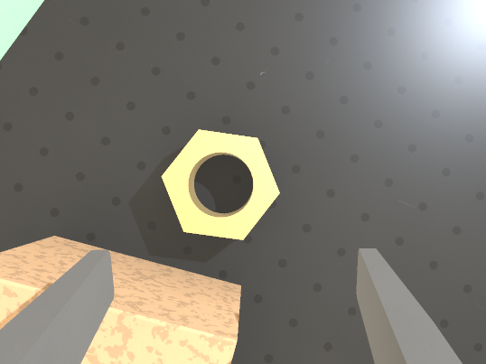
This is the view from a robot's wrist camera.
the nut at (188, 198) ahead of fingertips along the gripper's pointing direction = 6 cm
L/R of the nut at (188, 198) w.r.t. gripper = left
